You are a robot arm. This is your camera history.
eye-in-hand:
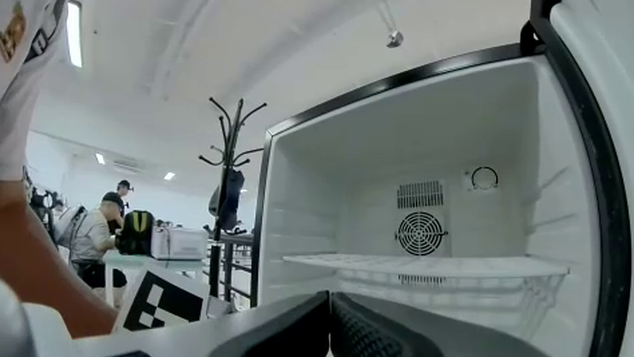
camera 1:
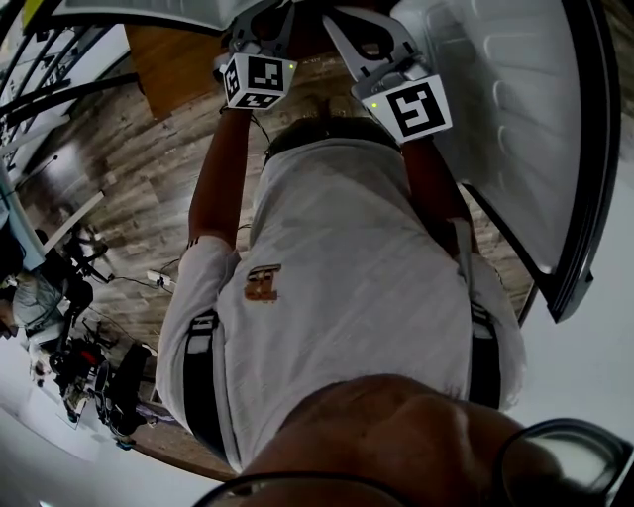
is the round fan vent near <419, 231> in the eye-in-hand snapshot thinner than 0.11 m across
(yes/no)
yes
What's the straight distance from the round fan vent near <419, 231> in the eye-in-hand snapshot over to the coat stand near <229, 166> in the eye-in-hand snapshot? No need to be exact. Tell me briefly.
About 0.93 m, straight-line.
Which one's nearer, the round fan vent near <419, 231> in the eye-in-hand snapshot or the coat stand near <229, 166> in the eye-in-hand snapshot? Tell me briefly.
That would be the round fan vent.
